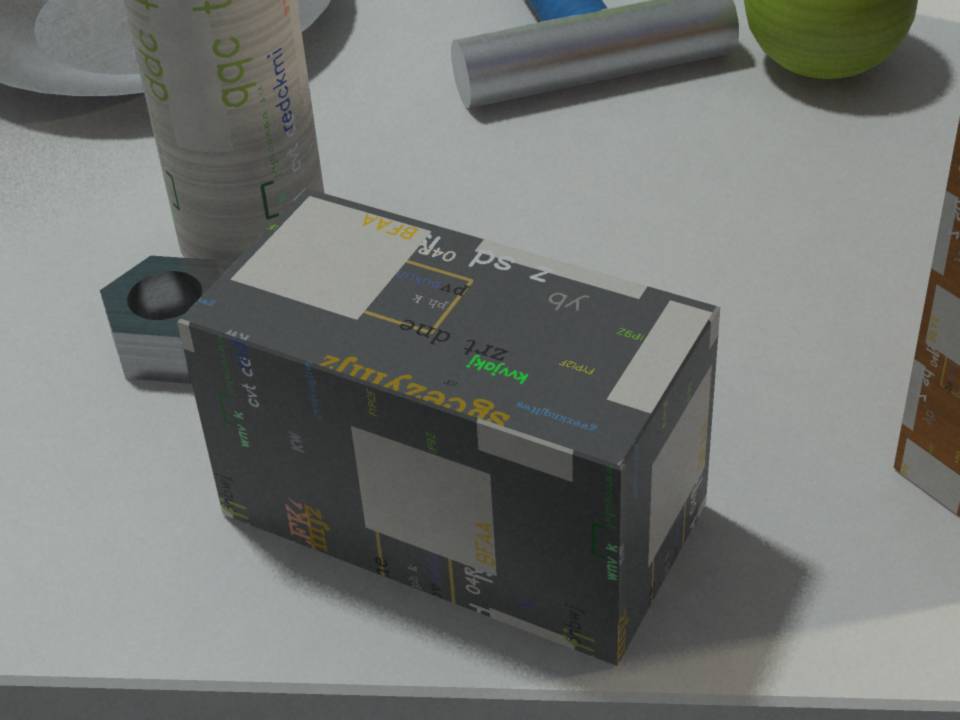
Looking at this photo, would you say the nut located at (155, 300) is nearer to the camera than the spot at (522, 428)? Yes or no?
No

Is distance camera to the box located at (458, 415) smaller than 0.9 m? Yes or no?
Yes

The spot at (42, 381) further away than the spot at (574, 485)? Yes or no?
Yes

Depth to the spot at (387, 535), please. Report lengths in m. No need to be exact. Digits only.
0.44

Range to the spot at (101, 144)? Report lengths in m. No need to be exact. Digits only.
0.61

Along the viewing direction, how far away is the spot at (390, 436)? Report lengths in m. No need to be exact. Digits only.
0.41

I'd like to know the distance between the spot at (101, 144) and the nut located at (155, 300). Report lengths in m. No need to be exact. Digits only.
0.11

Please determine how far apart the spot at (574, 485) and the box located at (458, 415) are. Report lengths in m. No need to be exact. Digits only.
0.03

